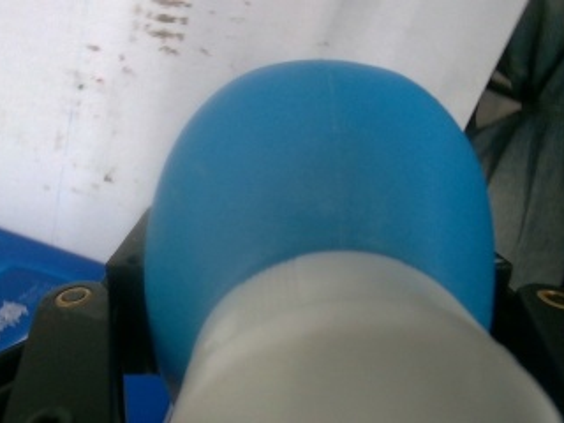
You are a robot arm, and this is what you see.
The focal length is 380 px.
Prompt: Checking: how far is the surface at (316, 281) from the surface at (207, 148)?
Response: 4 cm

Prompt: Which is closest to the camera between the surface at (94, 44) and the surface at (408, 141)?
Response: the surface at (408, 141)

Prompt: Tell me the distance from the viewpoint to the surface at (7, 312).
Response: 24 cm

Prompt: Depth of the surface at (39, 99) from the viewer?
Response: 29 cm

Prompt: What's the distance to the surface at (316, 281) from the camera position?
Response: 6 cm

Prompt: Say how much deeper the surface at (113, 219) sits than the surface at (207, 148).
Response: 24 cm

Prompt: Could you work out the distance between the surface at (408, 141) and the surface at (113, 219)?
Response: 30 cm

